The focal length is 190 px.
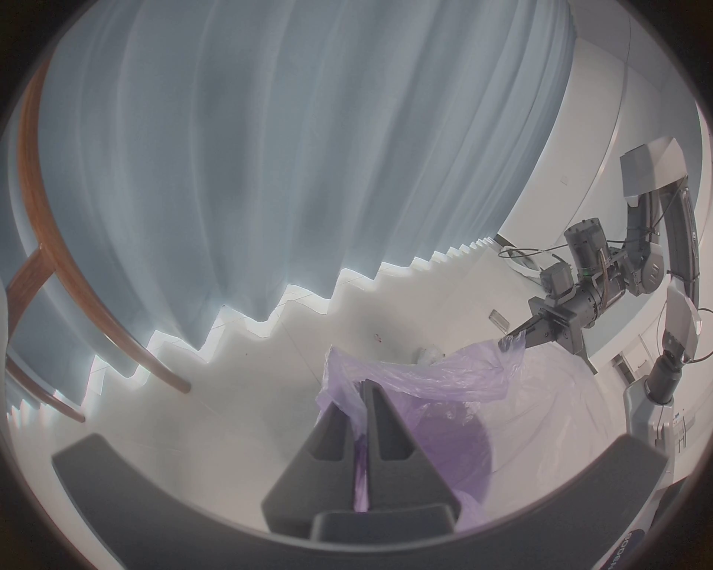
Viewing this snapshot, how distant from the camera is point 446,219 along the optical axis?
0.79 meters

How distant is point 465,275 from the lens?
1.02 m

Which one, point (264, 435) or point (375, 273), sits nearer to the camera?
point (264, 435)

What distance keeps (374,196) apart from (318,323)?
410 millimetres

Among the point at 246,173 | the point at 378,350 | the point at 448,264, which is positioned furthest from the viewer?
the point at 448,264

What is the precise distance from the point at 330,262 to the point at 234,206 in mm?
276

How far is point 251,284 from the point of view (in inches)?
14.88

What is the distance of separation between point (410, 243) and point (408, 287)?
18.5 centimetres

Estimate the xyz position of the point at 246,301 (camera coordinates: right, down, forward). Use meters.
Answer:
(-0.263, 0.038, 0.419)

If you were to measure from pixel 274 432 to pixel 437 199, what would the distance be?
0.83 m

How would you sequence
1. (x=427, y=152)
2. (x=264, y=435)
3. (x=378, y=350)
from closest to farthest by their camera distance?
(x=264, y=435), (x=427, y=152), (x=378, y=350)

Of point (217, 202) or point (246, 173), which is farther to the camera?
point (217, 202)

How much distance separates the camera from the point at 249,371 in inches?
15.74

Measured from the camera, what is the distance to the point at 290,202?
0.38 meters

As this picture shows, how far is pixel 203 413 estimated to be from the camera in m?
0.30

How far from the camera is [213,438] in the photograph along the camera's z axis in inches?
10.52

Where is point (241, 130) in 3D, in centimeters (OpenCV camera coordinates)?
(-15.0, -20.3, 18.3)

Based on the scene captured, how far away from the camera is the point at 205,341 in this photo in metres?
0.39

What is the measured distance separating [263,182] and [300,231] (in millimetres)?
210

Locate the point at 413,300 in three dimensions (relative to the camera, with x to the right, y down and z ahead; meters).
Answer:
(0.224, 0.057, 0.742)

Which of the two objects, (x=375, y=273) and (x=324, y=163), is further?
(x=375, y=273)

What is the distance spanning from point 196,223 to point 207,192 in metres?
0.06

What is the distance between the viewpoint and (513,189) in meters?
1.17
